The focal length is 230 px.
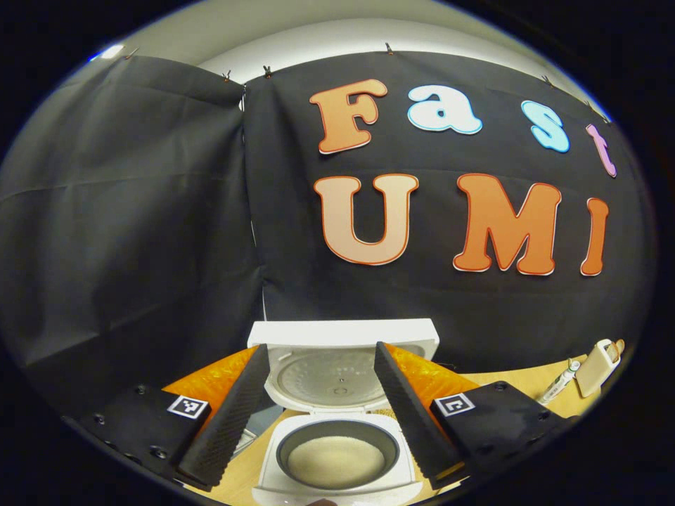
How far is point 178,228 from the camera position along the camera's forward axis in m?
0.515

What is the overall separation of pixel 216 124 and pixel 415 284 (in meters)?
0.950

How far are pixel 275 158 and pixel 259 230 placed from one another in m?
0.334

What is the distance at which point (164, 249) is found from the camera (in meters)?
0.468

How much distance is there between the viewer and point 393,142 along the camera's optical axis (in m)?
0.587

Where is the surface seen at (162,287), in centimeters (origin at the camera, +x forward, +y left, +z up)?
(45.5, 46.1, -10.1)

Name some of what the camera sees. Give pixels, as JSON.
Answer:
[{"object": "inner pot", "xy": [336, 459]}, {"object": "rice cooker", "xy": [336, 428]}]

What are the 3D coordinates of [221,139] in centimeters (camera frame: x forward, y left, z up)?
(65.7, 42.3, 49.0)

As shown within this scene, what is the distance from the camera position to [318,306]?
82.6cm

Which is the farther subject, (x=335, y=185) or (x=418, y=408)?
(x=335, y=185)

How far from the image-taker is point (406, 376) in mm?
98

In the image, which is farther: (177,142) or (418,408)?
(177,142)

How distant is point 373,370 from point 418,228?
0.472 m

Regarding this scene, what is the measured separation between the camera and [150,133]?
37.7cm

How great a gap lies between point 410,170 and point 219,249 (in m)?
0.670

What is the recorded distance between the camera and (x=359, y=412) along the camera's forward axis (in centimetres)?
30.9

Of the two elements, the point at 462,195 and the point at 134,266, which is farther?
the point at 462,195

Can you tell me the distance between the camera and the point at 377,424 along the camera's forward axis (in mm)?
290
